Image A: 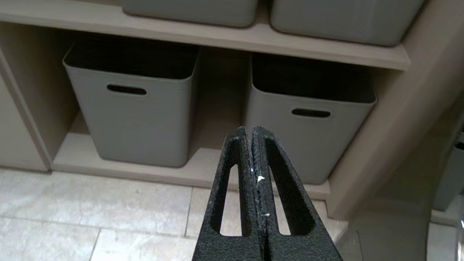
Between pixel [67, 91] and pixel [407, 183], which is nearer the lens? pixel [407, 183]
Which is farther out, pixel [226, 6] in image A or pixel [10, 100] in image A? pixel [10, 100] in image A
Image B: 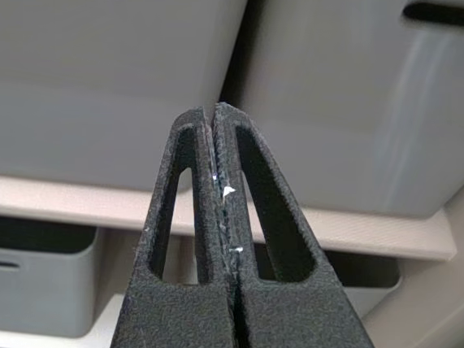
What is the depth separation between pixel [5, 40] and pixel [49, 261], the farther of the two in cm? 24.3 cm
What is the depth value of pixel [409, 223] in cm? 58.7 cm
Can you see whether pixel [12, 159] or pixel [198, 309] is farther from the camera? pixel [12, 159]
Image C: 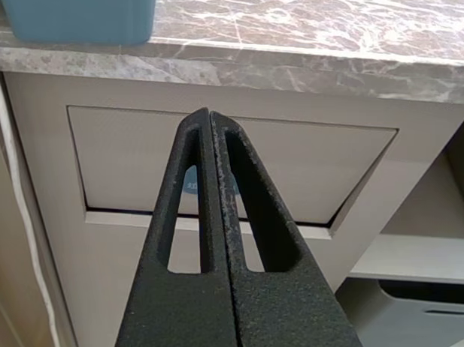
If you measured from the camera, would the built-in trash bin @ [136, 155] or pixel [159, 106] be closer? pixel [159, 106]
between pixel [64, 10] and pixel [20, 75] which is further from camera pixel [20, 75]
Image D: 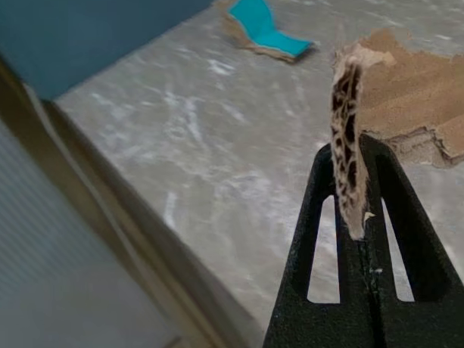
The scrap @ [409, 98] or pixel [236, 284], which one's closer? the scrap @ [409, 98]
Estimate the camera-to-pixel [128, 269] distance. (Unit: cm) 101.4 cm
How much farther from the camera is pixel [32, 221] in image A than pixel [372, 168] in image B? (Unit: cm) 21.8 cm
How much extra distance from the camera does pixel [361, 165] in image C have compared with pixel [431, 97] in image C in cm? 14.1 cm
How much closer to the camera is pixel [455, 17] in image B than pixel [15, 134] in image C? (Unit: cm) 8.1 cm
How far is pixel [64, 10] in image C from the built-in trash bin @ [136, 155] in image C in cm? 22.9 cm
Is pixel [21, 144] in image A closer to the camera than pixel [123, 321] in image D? yes
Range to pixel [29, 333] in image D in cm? 95.1 cm
